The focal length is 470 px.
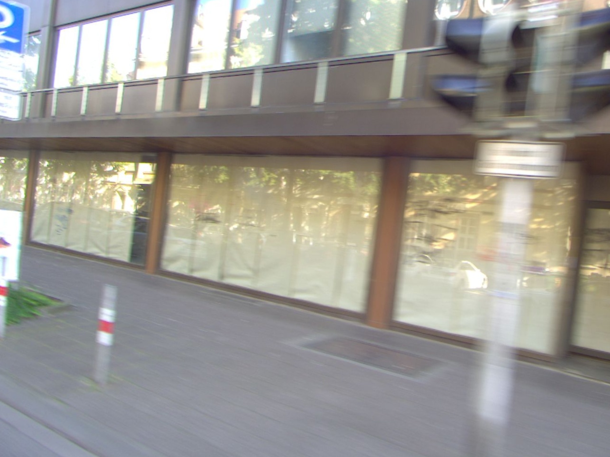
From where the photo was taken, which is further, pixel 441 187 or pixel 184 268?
pixel 184 268

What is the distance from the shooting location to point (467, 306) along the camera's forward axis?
6.73 metres

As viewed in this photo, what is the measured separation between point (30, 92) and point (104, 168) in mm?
2502

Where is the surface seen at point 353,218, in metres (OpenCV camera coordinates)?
(0.84, -0.16, 8.08)

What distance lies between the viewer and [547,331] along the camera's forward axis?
19.7 ft

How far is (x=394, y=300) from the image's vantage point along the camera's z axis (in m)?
7.41

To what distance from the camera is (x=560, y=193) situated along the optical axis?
19.9ft

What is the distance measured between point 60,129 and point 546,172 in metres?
11.1

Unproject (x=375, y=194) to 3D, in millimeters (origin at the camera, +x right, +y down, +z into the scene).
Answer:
(1207, -560, 7865)

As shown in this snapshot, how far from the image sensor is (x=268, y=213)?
930cm

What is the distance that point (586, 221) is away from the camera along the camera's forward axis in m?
6.61

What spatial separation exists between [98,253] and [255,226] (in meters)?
5.42

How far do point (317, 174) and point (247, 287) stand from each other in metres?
2.58

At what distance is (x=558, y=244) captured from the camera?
6048 mm

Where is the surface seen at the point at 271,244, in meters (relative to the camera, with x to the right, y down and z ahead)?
(-0.63, 0.30, 9.23)

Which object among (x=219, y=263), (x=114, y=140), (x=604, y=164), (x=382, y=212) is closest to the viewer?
(x=604, y=164)

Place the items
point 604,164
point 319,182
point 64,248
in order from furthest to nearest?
1. point 64,248
2. point 319,182
3. point 604,164

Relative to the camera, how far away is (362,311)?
7.79 metres

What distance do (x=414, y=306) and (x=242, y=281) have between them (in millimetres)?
3788

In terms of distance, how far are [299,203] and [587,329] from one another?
5296 millimetres

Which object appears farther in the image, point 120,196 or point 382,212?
point 120,196

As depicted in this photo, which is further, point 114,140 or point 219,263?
point 114,140

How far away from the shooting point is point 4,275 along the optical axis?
18.9ft
